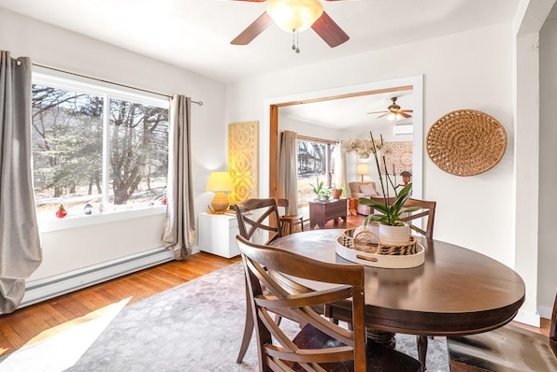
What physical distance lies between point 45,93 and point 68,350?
2.25 metres

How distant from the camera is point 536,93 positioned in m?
2.18

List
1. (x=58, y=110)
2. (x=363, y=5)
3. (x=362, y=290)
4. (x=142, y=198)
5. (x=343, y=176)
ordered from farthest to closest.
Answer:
(x=343, y=176) → (x=142, y=198) → (x=58, y=110) → (x=363, y=5) → (x=362, y=290)

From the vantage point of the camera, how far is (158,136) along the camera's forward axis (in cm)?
363

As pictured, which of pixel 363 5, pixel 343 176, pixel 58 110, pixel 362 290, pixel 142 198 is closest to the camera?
pixel 362 290

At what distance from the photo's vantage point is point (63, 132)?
9.01ft

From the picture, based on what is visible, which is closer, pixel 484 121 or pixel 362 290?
pixel 362 290

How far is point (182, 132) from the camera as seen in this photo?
141 inches

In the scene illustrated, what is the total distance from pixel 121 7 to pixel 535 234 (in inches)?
147

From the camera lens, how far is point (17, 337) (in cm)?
198

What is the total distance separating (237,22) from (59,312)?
2918mm

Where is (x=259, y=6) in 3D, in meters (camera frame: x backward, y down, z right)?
(-2.24, -1.42, -0.15)

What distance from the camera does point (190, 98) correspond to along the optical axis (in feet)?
12.2

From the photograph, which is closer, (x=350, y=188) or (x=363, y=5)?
(x=363, y=5)

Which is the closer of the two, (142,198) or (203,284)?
(203,284)

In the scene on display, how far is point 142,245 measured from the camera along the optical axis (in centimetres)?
336

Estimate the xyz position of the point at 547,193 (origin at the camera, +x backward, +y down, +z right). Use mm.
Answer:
(-2333, 66, 2190)

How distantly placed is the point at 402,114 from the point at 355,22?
380cm

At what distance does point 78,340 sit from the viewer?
6.38 feet

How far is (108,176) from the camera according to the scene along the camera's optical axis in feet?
10.2

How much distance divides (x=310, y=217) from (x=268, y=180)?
7.90 ft

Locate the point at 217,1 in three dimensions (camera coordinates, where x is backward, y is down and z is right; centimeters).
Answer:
(-218, -142, -47)

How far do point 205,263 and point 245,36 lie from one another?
268cm
